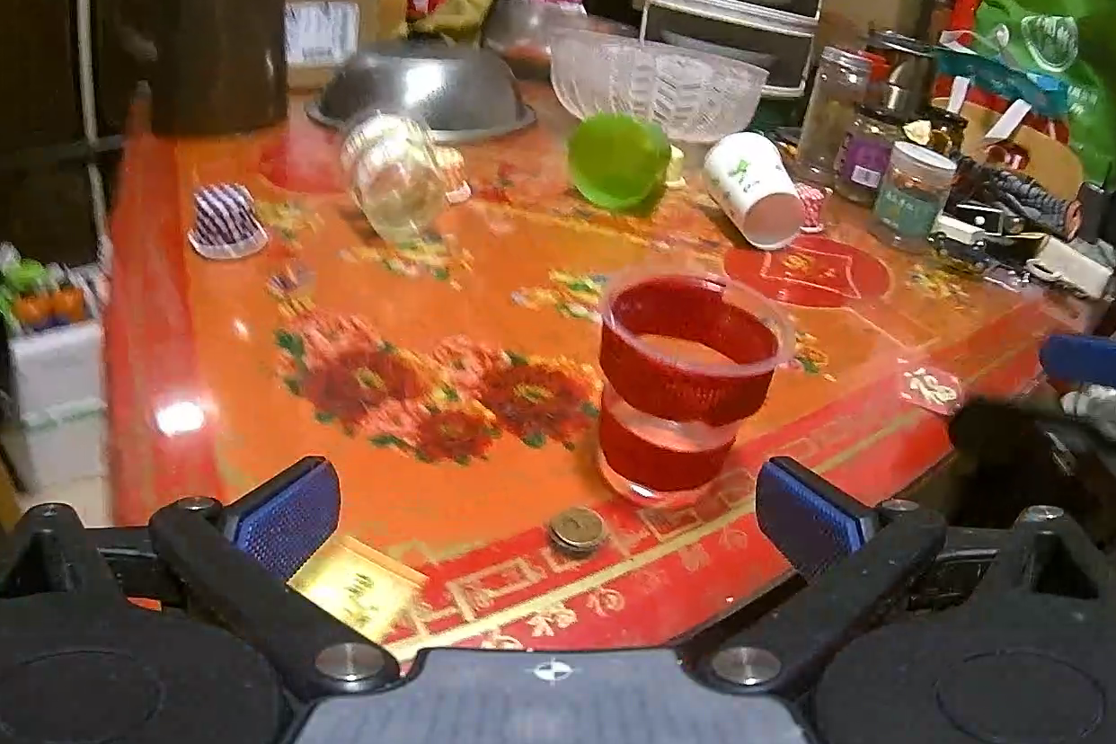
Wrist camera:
### Is `depth(the green cup located at 619,163) - depth(the coin located at 576,527)` negative or positive?
positive

### If an object at the centre and the brown jug were listed from left to right, would the brown jug be listed before or after the centre object?
before

### If the only one of the coin located at 576,527 and the brown jug left unmoved is the one nearest the lens, is the coin located at 576,527 left unmoved?
yes

### If this photo were mirrored horizontally, which would appear on the right, the green cup located at 619,163 or the brown jug?
the brown jug

### If the arm carries something sideways from the coin located at 576,527 to the white paper cup located at 754,190, which direction does it move across the picture, right or left?
right

### If the items were numbered upward starting from the bottom of the picture, which of the coin located at 576,527 or the brown jug gets the smaller number?
the coin

